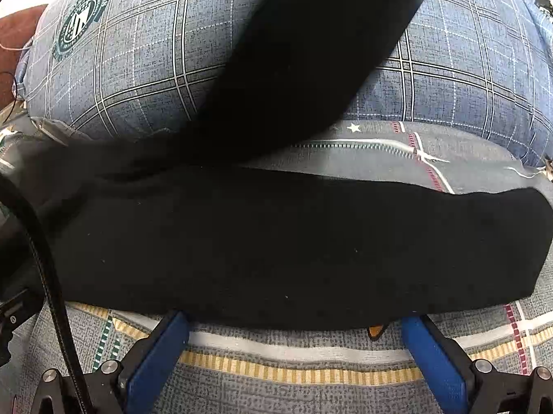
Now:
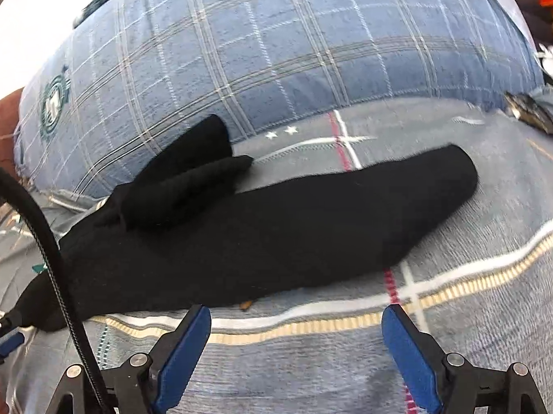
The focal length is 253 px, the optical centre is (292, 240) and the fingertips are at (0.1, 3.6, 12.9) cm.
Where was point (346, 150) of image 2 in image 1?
[430, 168]
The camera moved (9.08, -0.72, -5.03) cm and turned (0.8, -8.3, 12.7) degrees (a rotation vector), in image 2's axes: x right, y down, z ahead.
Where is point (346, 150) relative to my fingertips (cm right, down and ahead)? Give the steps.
Match in image 1: (430, 168)
Lens distortion: too large to triangulate
Estimated depth ≈ 24.5 cm
Right of the camera ≈ 5.6 cm
Down from the camera ≈ -9.3 cm
Offset = (right, down, depth) − fingertips = (5.6, -9.3, 24.5) − (0.1, 3.6, 12.9) = (5.5, -12.9, 11.6) cm
Would the fingertips close on that exact spot? no
